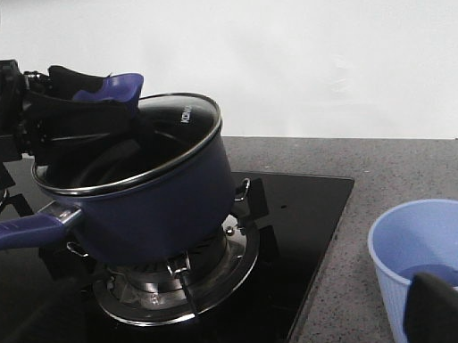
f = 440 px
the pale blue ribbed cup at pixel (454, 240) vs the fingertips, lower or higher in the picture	Higher
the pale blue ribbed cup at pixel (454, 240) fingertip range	23.5 cm
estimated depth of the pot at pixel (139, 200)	33.2 cm
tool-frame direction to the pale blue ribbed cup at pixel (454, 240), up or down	Down
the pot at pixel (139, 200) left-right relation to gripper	Left
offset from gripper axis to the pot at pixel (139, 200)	Left: 8.0 cm, down: 5.4 cm
